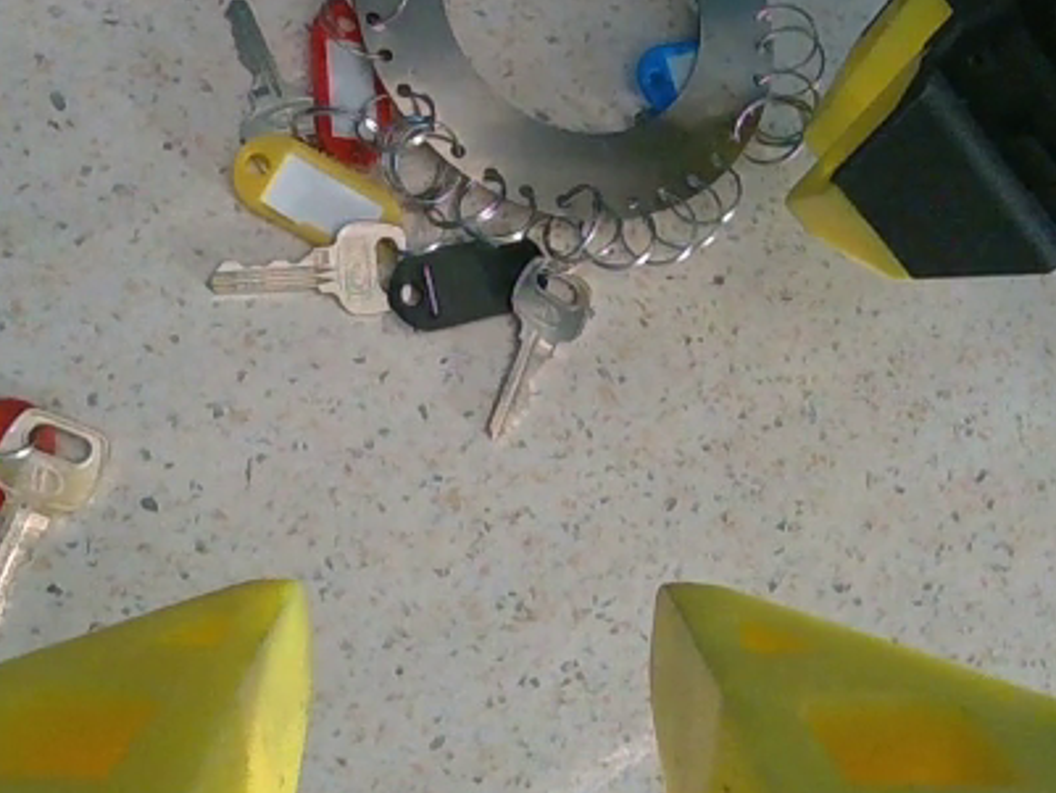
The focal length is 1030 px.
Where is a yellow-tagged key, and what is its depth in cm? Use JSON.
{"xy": [288, 180], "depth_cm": 27.4}
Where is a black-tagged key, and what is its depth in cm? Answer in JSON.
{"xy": [451, 285], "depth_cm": 28.2}
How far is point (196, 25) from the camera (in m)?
0.281
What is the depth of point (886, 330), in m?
0.332
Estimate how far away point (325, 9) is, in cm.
29.0
